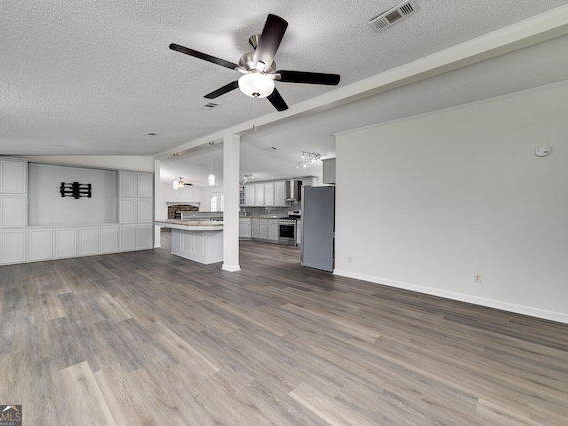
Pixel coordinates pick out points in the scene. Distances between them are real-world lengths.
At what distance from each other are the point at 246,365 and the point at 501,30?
333 centimetres

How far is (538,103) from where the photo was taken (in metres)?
2.93

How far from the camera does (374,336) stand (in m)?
2.43

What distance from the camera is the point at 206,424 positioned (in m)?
1.42

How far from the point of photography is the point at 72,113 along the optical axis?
3237mm

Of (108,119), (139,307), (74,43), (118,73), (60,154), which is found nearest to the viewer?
(74,43)

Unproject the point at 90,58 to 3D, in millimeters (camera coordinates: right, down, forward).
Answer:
(-1675, -1337, 2135)

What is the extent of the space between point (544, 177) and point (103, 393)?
4629 mm

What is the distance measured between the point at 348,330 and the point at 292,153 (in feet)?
14.9

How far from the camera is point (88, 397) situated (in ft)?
5.21

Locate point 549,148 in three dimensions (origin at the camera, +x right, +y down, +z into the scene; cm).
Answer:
(298, -73, 288)

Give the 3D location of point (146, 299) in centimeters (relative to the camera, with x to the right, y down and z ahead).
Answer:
(-183, 115, 329)

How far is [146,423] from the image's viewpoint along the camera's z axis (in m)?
1.41

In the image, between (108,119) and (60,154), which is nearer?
(108,119)

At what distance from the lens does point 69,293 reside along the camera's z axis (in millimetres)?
3496

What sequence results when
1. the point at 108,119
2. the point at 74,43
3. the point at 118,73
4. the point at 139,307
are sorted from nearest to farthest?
1. the point at 74,43
2. the point at 118,73
3. the point at 139,307
4. the point at 108,119

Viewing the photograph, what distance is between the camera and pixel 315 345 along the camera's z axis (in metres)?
2.26

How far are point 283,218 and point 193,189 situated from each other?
6576 mm

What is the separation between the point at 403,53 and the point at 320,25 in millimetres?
905

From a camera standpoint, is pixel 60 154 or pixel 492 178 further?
pixel 60 154

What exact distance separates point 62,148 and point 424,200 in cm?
691

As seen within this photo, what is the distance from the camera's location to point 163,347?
7.16ft

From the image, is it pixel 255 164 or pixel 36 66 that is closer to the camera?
pixel 36 66
